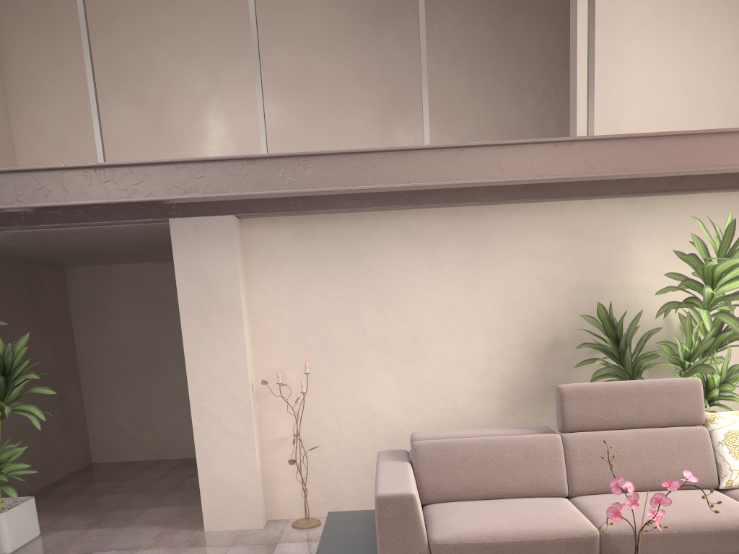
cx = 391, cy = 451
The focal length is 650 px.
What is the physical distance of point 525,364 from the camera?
4.41 meters

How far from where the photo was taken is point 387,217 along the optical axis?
4215 millimetres

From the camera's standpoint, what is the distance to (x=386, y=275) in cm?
429

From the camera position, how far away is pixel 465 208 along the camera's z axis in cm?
420

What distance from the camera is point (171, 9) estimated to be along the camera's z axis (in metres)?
5.60

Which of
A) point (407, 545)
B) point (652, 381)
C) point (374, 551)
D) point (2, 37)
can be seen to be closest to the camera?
point (407, 545)

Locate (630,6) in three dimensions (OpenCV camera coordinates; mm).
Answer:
(1483, -2764, 4063)

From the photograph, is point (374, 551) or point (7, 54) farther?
point (7, 54)

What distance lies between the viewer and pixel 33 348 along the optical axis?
19.5ft

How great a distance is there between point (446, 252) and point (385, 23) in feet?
9.12

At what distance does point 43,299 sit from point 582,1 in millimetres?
5122

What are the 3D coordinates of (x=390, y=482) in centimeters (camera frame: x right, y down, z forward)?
(-1, 14, 309)

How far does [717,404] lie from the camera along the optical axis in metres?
3.94

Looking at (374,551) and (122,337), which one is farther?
(122,337)

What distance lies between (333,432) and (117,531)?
1.65 metres

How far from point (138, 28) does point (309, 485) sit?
14.2ft

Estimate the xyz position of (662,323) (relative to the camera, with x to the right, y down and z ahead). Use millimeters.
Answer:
(1801, -854, 4355)

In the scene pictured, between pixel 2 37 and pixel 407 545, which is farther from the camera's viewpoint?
pixel 2 37

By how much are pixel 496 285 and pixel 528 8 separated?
3044 millimetres

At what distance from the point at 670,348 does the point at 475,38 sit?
11.9ft

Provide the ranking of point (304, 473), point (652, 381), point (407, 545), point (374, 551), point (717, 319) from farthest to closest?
1. point (304, 473)
2. point (717, 319)
3. point (652, 381)
4. point (374, 551)
5. point (407, 545)

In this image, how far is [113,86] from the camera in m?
5.71

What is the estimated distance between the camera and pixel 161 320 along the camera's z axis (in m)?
6.69
